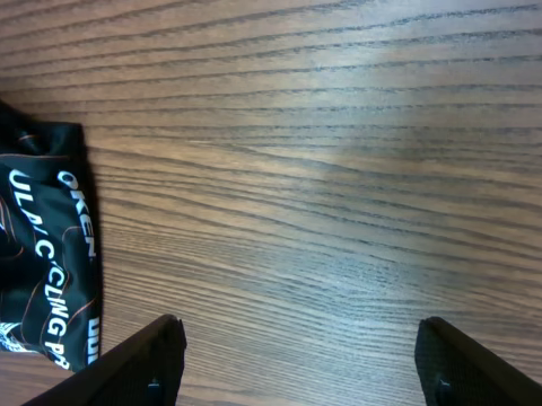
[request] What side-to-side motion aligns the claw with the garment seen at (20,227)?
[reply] I'd say 17.3 centimetres to the left.
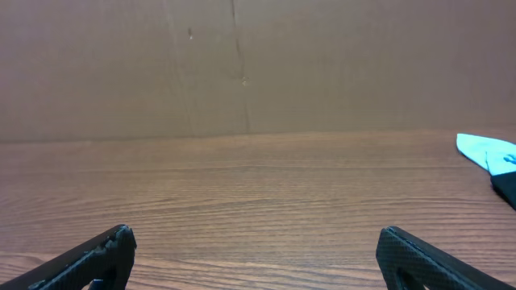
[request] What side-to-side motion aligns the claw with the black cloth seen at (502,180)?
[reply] I'd say 35.1 centimetres to the right.
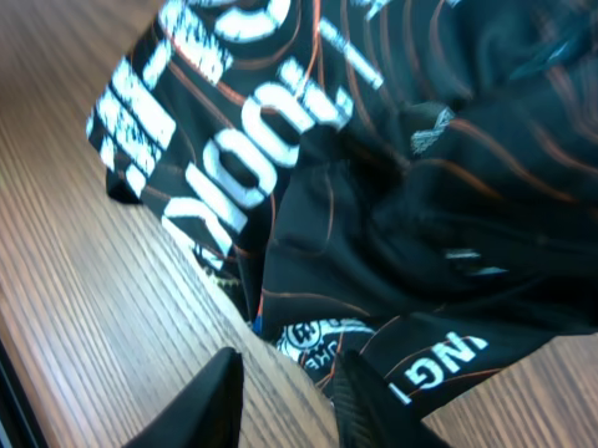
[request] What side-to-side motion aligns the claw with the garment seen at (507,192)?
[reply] I'd say 6.3 centimetres to the right.
